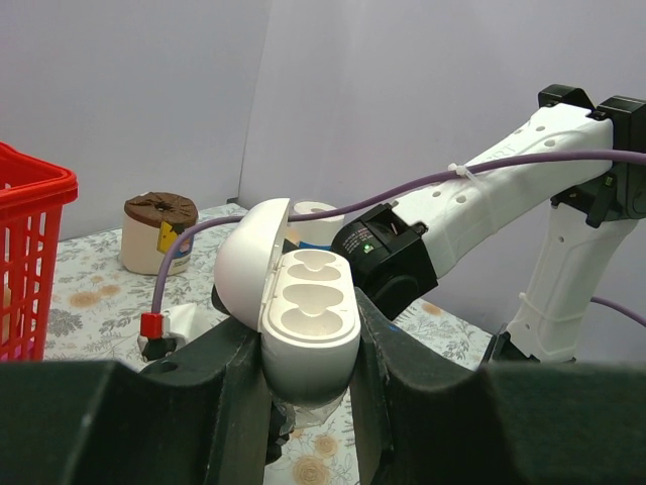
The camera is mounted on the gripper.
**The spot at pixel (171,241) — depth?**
66 cm.

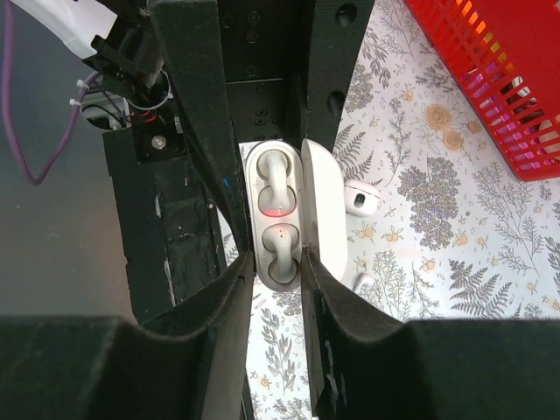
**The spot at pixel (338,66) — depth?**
13 cm.

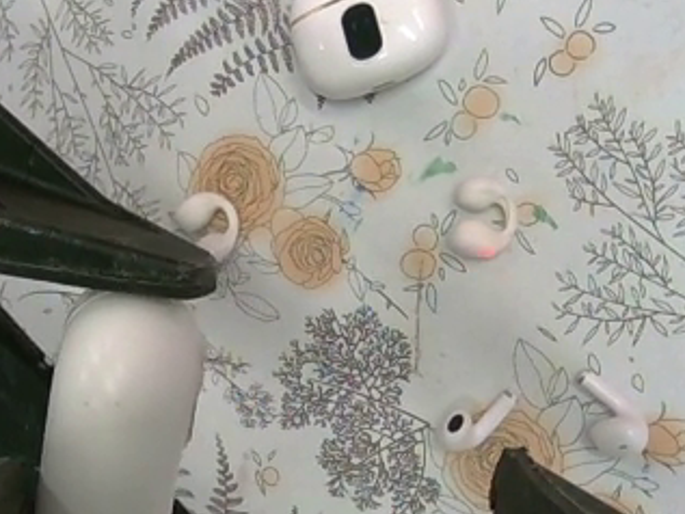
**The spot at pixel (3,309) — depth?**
38 cm.

